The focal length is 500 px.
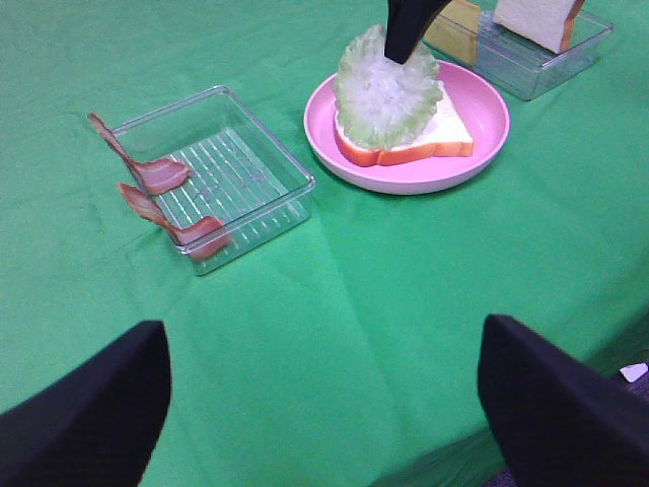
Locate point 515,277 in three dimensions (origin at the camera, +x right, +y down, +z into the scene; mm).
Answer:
(162, 47, 423)

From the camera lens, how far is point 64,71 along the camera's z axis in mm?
675

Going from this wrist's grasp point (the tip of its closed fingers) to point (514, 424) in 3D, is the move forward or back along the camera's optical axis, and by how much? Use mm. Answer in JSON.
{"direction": "back", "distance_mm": 18}

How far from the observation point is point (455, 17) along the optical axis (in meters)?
0.59

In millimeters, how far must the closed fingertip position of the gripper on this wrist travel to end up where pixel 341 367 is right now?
272

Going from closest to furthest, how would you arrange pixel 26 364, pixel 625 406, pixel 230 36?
pixel 625 406 < pixel 26 364 < pixel 230 36

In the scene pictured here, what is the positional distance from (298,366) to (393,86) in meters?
0.27

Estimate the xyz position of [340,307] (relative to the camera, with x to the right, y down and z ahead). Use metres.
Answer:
(0.015, 0.072, 0.413)

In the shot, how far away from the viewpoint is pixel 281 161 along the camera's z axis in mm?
483

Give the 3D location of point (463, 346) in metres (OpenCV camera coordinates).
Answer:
(0.108, 0.096, 0.386)

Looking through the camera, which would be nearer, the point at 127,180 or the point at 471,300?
the point at 471,300

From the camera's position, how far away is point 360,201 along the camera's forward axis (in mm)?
489

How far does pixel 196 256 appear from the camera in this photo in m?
0.43

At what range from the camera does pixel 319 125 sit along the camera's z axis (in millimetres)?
543

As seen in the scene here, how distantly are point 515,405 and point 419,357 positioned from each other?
0.951 feet

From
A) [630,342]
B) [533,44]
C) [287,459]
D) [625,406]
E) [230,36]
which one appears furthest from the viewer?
[230,36]

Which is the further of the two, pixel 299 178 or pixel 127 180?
pixel 127 180

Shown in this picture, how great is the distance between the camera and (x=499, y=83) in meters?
0.59

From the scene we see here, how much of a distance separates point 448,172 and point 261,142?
0.629 ft

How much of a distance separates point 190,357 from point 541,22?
560 mm

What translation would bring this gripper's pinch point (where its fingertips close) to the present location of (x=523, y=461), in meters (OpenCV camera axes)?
(0.040, 0.016, -0.020)

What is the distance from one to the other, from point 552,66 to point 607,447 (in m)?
0.56

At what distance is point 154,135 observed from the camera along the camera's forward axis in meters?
0.54

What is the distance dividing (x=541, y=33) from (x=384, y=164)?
0.29m

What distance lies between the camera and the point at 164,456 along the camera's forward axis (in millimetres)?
347

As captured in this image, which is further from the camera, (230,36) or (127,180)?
(230,36)

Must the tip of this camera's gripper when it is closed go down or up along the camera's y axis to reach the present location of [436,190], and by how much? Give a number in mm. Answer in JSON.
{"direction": "up", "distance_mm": 62}
